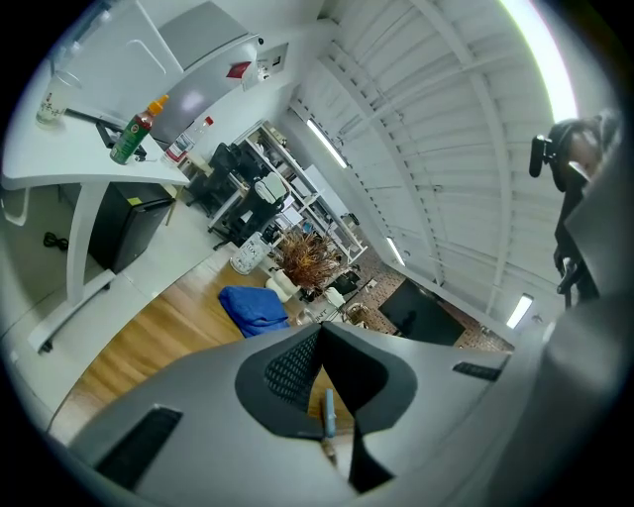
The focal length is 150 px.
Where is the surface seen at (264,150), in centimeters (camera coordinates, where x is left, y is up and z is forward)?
(118.9, 226.7, 286.7)

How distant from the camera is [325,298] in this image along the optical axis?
44.2 centimetres

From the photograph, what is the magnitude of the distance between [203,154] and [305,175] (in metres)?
2.033

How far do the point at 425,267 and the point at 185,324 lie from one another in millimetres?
4868

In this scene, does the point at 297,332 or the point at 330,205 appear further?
the point at 330,205

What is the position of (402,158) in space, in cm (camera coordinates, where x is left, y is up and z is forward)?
(-133.9, 146.8, 196.8)

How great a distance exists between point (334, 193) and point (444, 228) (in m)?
2.704

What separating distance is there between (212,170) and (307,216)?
220.8 cm

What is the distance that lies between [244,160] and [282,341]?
332.4 centimetres

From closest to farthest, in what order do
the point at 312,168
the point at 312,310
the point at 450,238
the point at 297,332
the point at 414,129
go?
the point at 297,332 → the point at 312,310 → the point at 414,129 → the point at 450,238 → the point at 312,168

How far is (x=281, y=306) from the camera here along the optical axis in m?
0.342

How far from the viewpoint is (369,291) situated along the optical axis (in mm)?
4425

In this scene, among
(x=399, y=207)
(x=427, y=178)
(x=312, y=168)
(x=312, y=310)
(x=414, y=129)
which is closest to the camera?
(x=312, y=310)

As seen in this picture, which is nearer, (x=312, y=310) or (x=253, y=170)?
(x=312, y=310)

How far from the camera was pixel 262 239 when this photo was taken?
1.304ft

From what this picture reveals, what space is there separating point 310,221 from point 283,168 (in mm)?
1379

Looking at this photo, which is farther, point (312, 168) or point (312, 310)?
point (312, 168)

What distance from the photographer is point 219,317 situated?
224mm

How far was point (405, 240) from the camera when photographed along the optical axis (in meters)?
3.715

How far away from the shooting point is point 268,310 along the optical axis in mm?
297

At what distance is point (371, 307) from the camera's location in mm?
4097

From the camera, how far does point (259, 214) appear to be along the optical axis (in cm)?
170.7

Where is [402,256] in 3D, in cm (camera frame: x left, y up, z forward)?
(-260.3, -17.8, 425.3)
